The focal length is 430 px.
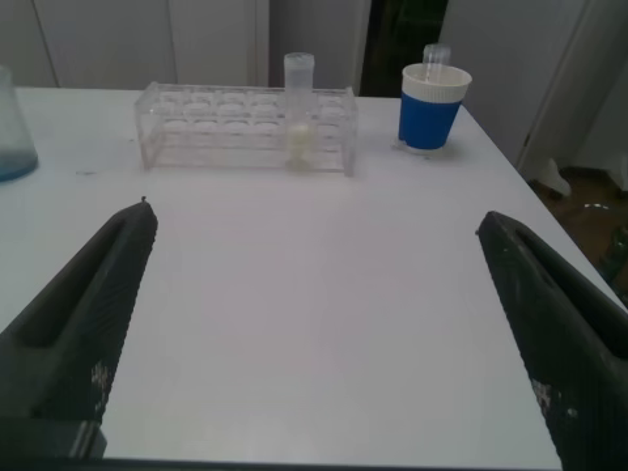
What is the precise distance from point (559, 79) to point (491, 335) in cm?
147.0

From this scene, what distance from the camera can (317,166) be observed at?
0.492 meters

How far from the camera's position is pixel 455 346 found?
0.314 meters

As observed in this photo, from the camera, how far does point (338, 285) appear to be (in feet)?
1.154

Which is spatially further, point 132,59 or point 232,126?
point 132,59

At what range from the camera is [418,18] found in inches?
99.29

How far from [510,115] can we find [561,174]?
1.711 ft

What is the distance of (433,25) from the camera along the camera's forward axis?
2487 millimetres

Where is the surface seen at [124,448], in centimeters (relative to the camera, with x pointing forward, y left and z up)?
(23.8, 11.1, -12.5)

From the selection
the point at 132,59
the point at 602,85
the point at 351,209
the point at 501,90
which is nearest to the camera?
the point at 351,209

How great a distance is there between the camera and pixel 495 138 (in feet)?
5.442

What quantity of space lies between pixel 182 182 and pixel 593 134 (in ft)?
6.368

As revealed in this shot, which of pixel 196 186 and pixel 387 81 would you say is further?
pixel 387 81

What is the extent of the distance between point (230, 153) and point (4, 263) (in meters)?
0.248

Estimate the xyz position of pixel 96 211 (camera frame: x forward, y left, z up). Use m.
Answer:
(0.407, 0.217, 0.024)

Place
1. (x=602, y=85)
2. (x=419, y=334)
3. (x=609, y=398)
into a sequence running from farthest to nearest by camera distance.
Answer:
(x=602, y=85) > (x=419, y=334) > (x=609, y=398)

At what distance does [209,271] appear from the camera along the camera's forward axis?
0.354 meters

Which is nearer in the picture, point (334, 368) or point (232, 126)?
point (334, 368)

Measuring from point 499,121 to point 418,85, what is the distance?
1.285 meters

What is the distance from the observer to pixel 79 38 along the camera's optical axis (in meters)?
1.253

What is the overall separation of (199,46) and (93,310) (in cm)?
127.3

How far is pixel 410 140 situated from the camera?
0.535 metres

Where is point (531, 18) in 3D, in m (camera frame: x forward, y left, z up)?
(1.397, -0.689, 0.687)
